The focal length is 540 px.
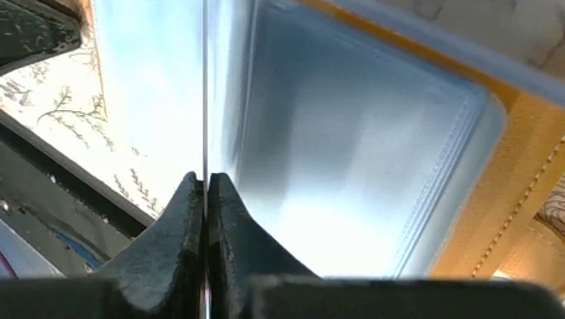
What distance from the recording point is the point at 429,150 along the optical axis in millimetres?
133

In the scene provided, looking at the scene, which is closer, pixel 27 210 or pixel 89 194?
pixel 89 194

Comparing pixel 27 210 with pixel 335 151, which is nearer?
pixel 335 151

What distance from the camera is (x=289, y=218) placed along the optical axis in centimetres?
18.0

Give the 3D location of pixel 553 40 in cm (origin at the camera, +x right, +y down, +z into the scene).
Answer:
(5.4, -2.4, 11.3)

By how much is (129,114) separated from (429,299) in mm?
190

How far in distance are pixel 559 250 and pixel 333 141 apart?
5.9 centimetres

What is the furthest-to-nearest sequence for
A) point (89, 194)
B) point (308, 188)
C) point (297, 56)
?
point (89, 194) > point (308, 188) > point (297, 56)

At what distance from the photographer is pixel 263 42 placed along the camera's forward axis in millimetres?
148

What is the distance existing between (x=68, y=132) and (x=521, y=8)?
22.8 cm

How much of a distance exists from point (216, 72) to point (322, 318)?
0.139 meters

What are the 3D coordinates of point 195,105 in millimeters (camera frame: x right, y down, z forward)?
(-30, -19, 184)

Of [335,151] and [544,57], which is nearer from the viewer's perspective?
[544,57]

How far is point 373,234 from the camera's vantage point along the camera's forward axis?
6.29 inches

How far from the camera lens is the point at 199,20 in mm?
159

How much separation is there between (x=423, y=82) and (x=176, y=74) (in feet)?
0.291

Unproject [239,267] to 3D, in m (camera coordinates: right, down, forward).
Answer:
(-0.007, 0.017, 0.084)

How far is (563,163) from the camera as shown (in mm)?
123

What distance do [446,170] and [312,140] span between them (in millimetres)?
38

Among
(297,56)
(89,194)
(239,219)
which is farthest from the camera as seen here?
(89,194)

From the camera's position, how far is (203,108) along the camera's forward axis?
0.595ft

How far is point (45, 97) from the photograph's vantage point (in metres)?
0.265

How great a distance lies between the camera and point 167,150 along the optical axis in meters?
0.209
